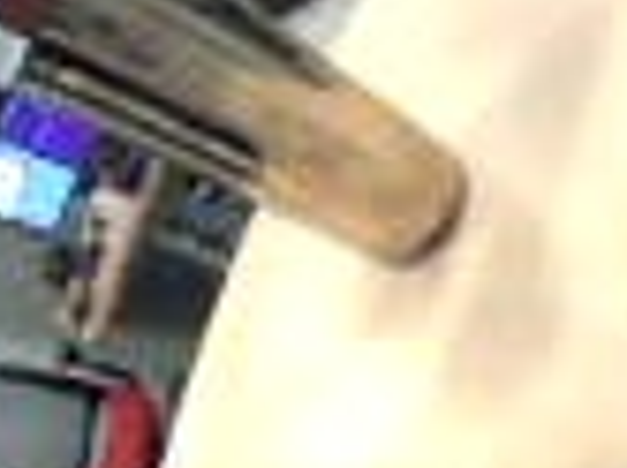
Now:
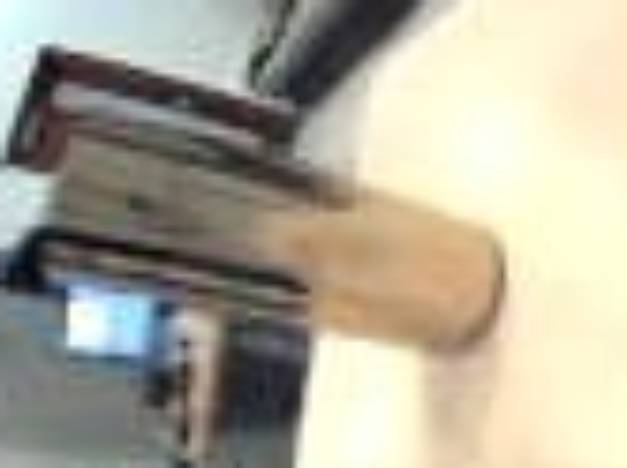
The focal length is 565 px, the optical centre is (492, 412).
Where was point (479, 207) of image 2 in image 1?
[450, 129]
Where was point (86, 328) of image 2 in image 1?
[2, 190]
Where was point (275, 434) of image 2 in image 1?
[172, 333]
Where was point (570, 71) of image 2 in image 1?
[572, 25]
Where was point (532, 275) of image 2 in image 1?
[491, 204]
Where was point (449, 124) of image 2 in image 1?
[436, 49]
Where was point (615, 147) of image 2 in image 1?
[600, 103]
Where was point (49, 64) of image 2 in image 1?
out of view
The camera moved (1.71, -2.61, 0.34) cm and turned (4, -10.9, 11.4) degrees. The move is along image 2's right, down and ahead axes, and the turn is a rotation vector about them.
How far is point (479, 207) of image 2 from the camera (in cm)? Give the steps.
In image 1: (450, 129)
Lens distortion: too large to triangulate
Depth ≈ 42.9 cm
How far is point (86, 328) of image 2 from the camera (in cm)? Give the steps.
In image 1: (2, 190)
Lens distortion: too large to triangulate
Depth ≈ 167.1 cm
